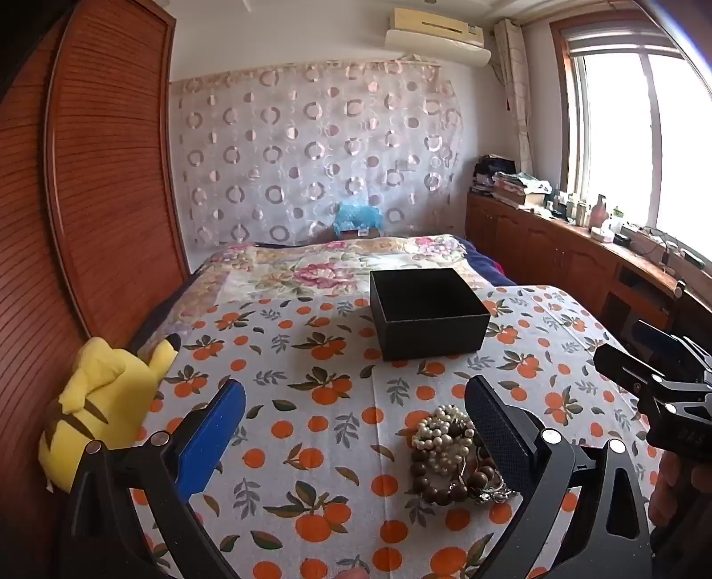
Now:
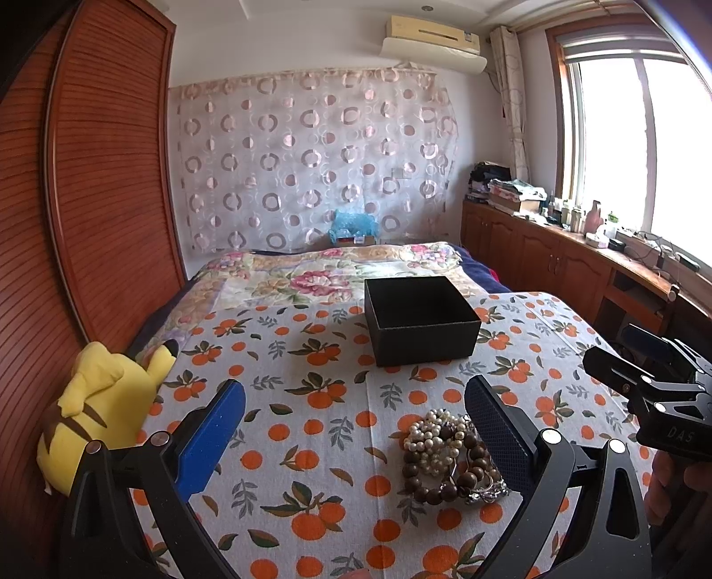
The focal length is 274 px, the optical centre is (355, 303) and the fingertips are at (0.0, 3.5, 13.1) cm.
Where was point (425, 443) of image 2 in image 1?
[434, 441]
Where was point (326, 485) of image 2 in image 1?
[331, 484]
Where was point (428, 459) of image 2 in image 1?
[437, 458]
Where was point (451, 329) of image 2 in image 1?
[458, 322]
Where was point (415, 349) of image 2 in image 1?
[422, 343]
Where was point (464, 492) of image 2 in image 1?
[474, 492]
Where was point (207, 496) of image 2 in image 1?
[208, 496]
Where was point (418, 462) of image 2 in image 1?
[426, 460]
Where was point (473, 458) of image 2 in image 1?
[483, 457]
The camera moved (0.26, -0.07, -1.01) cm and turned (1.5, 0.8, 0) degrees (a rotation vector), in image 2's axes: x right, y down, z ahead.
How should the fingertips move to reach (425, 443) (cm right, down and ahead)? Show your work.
Same point in image 1: (434, 441)
Lens distortion: too large to triangulate
Depth by eye: about 20.3 cm
Right of the camera: about 5.9 cm
Down from the camera: about 11.8 cm
Offset = (right, down, depth) - fingertips = (5.9, 11.8, 20.3) - (0.0, 3.5, 13.1) = (5.9, 8.3, 7.2) cm
Is that point where the fingertips would close? no
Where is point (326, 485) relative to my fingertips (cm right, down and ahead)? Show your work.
Same point in image 1: (331, 484)
Lens distortion: too large to triangulate
Depth by eye: about 19.2 cm
Right of the camera: about -2.4 cm
Down from the camera: about 15.2 cm
Offset = (right, down, depth) - fingertips = (-2.4, 15.2, 19.2) - (0.0, 3.5, 13.1) = (-2.4, 11.7, 6.1) cm
Is that point where the fingertips would close? no
